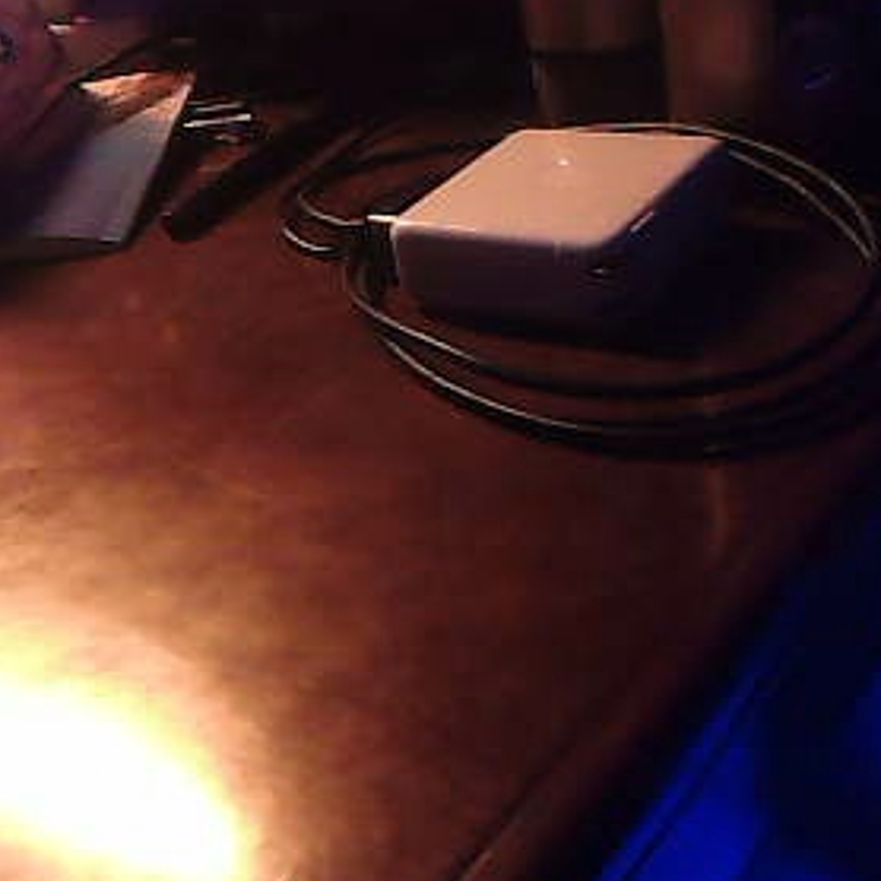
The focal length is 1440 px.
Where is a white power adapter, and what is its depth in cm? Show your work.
Location: (568, 226)
Edge pixels: (391, 229), (708, 229)
Size in the image = 708 - 391 = 317 px
True size: about 9.4 cm
Distance from the camera = focal length * true size / size in the image = 1440 * 9.4 / 317 = 42.7 cm
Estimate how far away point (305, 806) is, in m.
0.272
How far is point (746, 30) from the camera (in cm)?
45.5
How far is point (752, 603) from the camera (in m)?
0.306
